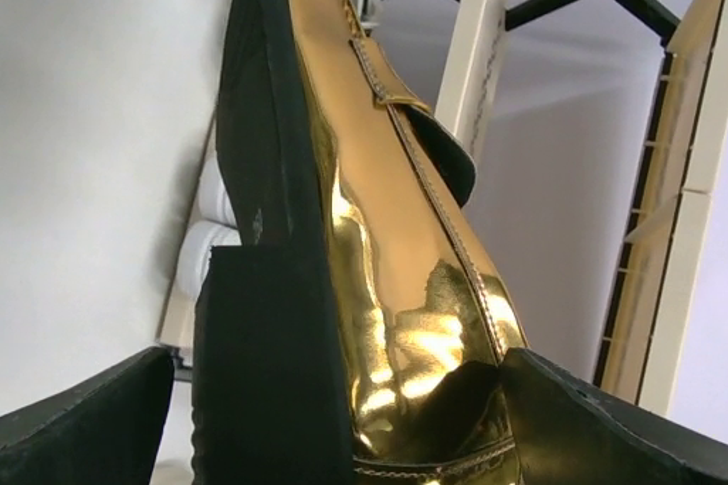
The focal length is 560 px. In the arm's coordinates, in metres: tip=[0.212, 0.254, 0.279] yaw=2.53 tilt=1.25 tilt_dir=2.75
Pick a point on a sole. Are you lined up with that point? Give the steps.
Sole: pixel (274, 477)
Spot straight below the gripper: (335, 355)
Gap right in the picture ≈ -0.039 m
Gap up in the picture ≈ 0.000 m
Picture right, in the arm's axes = (cos(yaw), sin(yaw)) = (cos(2.53), sin(2.53)) = (-0.819, 0.574)
Picture up, in the arm's axes = (-sin(yaw), cos(yaw)) = (-0.574, -0.819)
Move = gap right × picture right + gap up × picture up = -0.039 × (-0.819, 0.574) + 0.000 × (-0.574, -0.819) = (0.032, -0.022) m
Goal = tip + move = (0.212, 0.254) + (0.032, -0.022) = (0.244, 0.232) m
Length of the move = √(0.032² + (-0.022)²) = 0.039 m
Lined up (within 0.02 m)? 0.039 ≥ 0.02, so no
